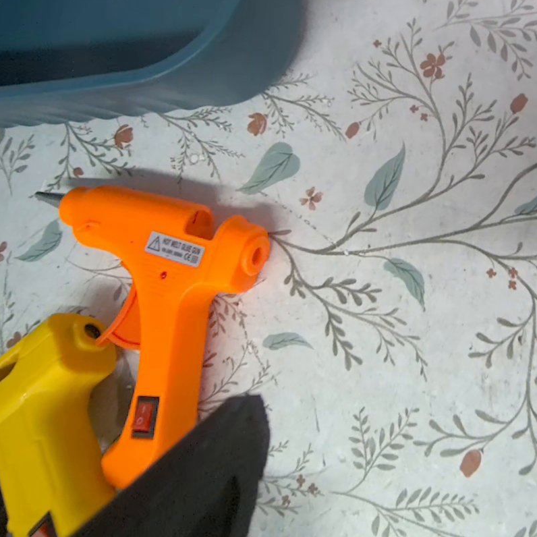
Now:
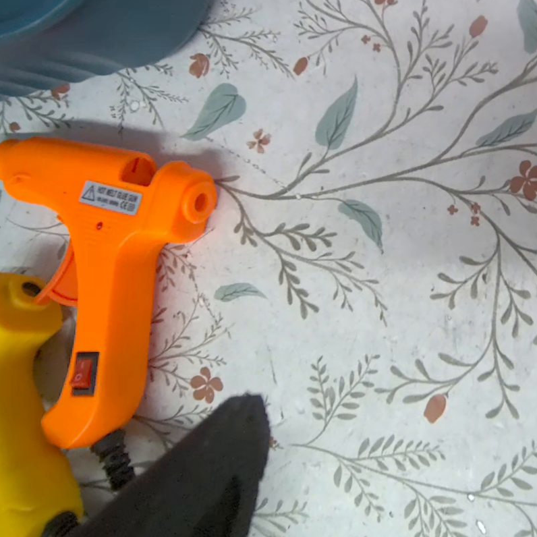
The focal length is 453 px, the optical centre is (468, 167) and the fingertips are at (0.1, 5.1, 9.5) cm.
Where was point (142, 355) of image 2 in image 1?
[193, 399]
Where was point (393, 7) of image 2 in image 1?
[440, 80]
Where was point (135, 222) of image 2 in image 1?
[197, 274]
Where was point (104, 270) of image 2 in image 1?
[166, 318]
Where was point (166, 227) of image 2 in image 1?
[227, 279]
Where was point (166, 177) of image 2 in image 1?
[228, 232]
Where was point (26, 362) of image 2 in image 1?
[83, 401]
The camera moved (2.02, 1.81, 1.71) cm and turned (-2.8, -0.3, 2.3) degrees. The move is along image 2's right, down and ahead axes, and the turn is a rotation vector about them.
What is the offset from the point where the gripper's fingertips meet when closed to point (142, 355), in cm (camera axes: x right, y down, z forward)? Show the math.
Same point in image 1: (193, 399)
Lens distortion: small
With the camera's turn undone = (193, 399) rotated by (2.8, 0.3, -2.3) degrees = (212, 381)
Shift in x = 212 - 142 = 70 px
Pixels from centre = 212 - 468 = -256 px
Depth = (focal length × move right - pixels from centre × move ahead) / shift = (453 × 2.02 - (-256) × 1.71) / 70 = (915.06 - (-437.76)) / 70 = 1352.82 / 70 = 19.3 cm
Right of the camera ≈ -13.9 cm
Down from the camera ≈ 7.5 cm
Offset = (right, down, depth) - fingertips = (-13.9, 7.5, 19.3) - (0.1, 5.1, 9.5) = (-14.0, 2.4, 9.8) cm
Would closing now pinch that exact spot? no
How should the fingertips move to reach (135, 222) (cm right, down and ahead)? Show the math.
Same point in image 1: (197, 274)
Lens distortion: small
With the camera's turn undone = (197, 274) rotated by (2.8, 0.3, -2.3) degrees = (207, 261)
Shift in x = 207 - 135 = 72 px
Pixels from centre = 207 - 468 = -261 px
Depth = (focal length × move right - pixels from centre × move ahead) / shift = (453 × 2.02 - (-261) × 1.71) / 72 = (915.06 - (-446.31)) / 72 = 1361.37 / 72 = 18.9 cm
Right of the camera = (x - centre x) × depth / focal length = (135 - 468) × 18.9 / 453 = -13.9 cm
Down from the camera = (y - centre y) × depth / focal length = (222 - 167) × 18.9 / 453 = 2.3 cm
Offset = (right, down, depth) - fingertips = (-13.9, 2.3, 18.9) - (0.1, 5.1, 9.5) = (-14.0, -2.8, 9.4) cm
Would closing now pinch that exact spot? no
